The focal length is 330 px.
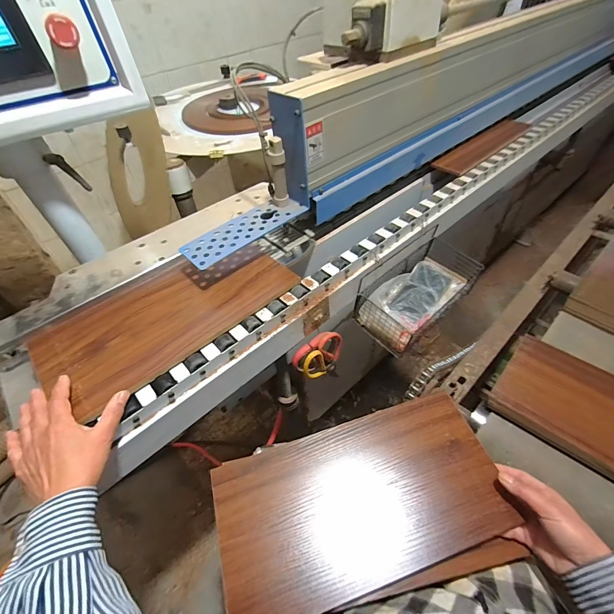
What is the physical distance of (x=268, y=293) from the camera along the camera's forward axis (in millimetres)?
538

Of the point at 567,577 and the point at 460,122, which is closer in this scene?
the point at 567,577

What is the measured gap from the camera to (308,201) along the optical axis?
59.3 cm

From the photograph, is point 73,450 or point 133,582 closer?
point 73,450

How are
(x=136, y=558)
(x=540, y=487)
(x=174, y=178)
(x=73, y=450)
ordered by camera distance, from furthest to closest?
1. (x=136, y=558)
2. (x=174, y=178)
3. (x=540, y=487)
4. (x=73, y=450)

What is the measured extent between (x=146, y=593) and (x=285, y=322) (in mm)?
1178

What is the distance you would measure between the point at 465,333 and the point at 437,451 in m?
1.228

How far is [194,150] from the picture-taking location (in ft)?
3.283

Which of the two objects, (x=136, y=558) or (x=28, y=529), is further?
(x=136, y=558)

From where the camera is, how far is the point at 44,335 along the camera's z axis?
0.484m

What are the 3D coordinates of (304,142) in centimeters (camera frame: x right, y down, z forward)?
(-0.4, -26.0, 52.1)

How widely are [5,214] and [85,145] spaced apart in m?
0.520

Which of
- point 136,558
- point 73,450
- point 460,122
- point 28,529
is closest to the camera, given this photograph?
point 28,529

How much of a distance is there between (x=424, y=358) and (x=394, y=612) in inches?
52.30

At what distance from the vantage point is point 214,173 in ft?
6.934

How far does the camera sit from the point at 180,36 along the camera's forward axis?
5.999 feet

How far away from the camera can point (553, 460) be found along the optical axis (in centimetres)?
56.1

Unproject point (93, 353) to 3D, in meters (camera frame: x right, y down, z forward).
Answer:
(-0.305, 0.066, 0.471)

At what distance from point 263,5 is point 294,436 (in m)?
2.453

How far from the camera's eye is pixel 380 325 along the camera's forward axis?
2.149 feet

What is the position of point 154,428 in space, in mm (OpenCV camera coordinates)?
(-224, 178, 483)

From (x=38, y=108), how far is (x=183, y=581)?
1241 mm

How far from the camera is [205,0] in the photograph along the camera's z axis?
1780 mm
